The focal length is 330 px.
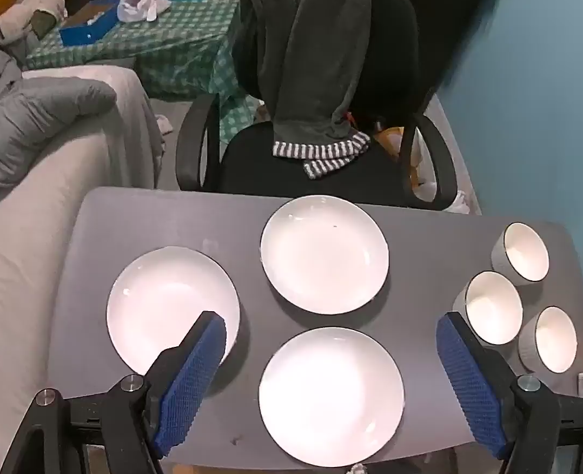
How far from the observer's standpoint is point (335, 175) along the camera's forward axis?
0.80m

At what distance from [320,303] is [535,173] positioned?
658 millimetres

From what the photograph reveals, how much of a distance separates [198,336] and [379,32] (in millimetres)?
780

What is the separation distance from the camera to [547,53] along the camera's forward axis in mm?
539

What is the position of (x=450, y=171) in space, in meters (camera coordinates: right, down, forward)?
(0.339, -0.139, 0.644)

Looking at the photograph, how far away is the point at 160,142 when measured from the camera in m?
1.26

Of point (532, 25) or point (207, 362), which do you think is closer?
point (207, 362)

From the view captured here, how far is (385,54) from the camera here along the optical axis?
683 mm

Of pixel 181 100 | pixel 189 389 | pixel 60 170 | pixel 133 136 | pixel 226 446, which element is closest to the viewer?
pixel 189 389

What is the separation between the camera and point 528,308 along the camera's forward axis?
1.461 ft

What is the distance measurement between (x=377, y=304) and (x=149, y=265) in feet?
0.99

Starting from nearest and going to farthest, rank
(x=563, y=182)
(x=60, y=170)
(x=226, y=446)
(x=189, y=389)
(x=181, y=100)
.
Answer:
(x=189, y=389), (x=226, y=446), (x=563, y=182), (x=60, y=170), (x=181, y=100)

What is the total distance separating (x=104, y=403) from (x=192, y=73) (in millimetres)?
1545

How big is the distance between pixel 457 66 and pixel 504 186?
491mm

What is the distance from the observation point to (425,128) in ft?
2.31

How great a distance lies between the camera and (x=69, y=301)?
376 mm

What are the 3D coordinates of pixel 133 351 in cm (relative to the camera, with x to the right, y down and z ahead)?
(-19.1, 13.7, 35.0)

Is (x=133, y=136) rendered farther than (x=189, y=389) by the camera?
Yes

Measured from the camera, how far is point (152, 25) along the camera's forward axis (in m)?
1.21

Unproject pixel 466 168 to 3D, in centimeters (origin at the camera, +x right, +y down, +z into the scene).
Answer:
(56.9, -22.2, 95.8)

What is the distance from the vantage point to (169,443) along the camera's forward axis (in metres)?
0.07

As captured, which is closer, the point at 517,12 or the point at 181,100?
the point at 517,12

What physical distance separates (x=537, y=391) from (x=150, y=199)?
49.0 cm
